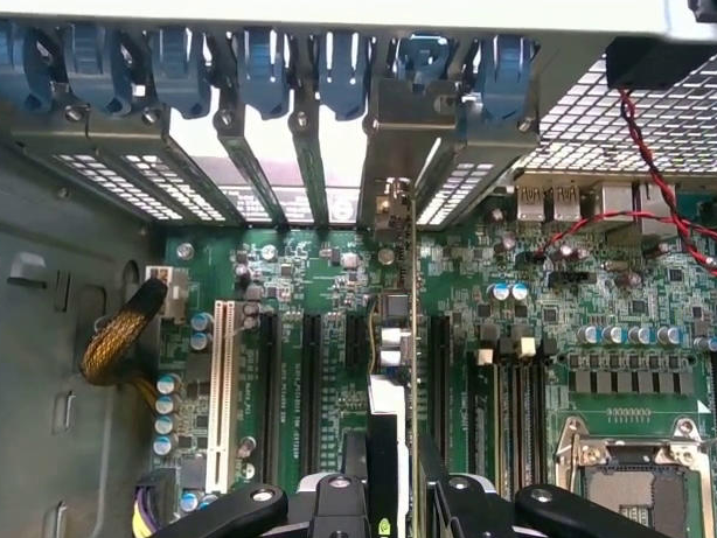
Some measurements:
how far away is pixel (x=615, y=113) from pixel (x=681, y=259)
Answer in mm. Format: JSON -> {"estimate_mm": 129}
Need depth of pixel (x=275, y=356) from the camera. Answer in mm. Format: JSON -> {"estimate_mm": 223}
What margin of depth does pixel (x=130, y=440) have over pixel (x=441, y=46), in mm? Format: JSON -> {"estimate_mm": 91}
